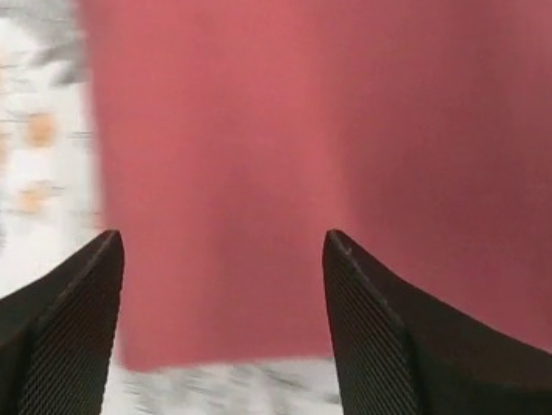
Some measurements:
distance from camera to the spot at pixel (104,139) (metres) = 0.30
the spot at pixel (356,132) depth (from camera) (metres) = 0.27
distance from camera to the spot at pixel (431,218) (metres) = 0.26
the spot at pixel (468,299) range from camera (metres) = 0.26
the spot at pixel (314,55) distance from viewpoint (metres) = 0.27
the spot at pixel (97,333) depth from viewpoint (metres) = 0.12
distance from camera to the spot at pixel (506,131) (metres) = 0.25
